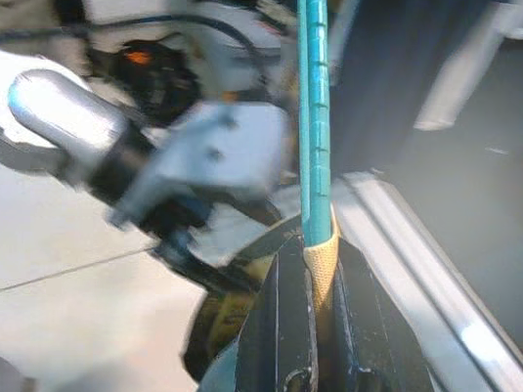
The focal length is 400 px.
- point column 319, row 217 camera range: 3 in
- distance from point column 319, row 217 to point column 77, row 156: 8 in
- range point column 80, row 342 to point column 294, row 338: 37 in
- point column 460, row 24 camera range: 23 in
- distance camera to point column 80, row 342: 34 in
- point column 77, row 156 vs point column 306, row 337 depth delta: 7 in
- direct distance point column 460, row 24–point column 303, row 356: 27 in
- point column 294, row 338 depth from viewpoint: 3 in
